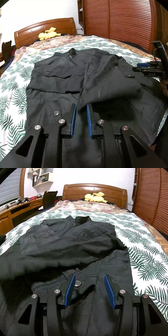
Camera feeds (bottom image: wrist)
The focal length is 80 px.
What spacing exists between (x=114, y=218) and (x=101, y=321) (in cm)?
67.7

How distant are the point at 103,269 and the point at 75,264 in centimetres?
6.8

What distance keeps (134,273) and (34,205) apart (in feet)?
6.328

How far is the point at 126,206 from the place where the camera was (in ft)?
4.783

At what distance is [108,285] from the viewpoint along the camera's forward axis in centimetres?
8.7

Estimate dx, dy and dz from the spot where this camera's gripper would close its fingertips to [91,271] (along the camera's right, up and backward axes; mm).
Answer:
(10, -8, -57)

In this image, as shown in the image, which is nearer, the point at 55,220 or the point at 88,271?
the point at 88,271

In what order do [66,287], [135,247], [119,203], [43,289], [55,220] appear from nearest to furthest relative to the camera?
[66,287]
[43,289]
[135,247]
[55,220]
[119,203]

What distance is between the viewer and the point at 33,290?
0.397ft

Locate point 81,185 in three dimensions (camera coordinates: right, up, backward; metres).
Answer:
(-0.075, 1.512, -1.356)

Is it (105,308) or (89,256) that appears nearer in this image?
(105,308)

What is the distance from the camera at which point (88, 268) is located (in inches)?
7.69

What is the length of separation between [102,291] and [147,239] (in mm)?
410

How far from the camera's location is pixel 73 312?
0.106m

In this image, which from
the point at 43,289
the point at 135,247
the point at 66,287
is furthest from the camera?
the point at 135,247

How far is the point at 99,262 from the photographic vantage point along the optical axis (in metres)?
0.211

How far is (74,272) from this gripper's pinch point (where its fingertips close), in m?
0.050

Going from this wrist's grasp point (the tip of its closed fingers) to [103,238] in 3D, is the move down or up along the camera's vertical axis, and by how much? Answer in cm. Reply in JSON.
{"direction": "up", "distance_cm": 8.7}

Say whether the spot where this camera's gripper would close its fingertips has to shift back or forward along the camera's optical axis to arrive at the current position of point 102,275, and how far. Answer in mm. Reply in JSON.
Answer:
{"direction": "forward", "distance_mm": 47}

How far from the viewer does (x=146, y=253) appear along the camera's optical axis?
0.828ft

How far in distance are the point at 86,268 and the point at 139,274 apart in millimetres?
154

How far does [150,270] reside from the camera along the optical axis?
0.183 metres

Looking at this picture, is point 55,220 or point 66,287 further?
point 55,220

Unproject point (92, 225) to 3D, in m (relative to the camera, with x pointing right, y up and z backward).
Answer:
(0.037, 0.122, -0.356)

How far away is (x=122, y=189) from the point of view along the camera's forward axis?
125.6 centimetres

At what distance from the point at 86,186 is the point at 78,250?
188.0 centimetres

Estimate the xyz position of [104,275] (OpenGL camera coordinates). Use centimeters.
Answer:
(4.8, -5.4, -17.4)
